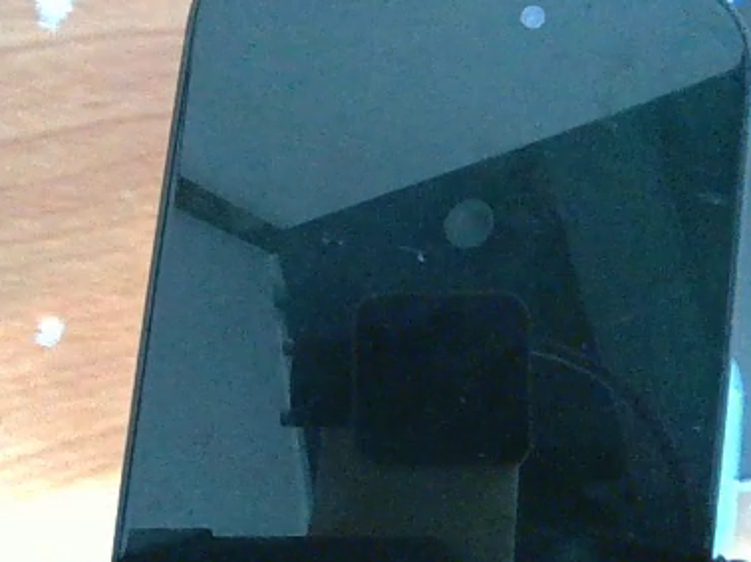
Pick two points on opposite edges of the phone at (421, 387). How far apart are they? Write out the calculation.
True span: about 6.8 cm
Opposite edges: (140, 360), (722, 416)
Span in pixels = sqrt((722 - 140)^2 + (416 - 360)^2) = 585 px
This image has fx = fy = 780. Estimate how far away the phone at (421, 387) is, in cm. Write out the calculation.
Distance = focal length * true span / span in pixels = 780 * 6.8 / 585 = 9.1 cm
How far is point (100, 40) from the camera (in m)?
0.166
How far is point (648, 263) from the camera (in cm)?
9.1
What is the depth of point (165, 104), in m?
0.173
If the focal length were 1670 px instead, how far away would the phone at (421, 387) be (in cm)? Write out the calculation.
Distance = focal length * true span / span in pixels = 1670 * 6.8 / 585 = 19.4 cm
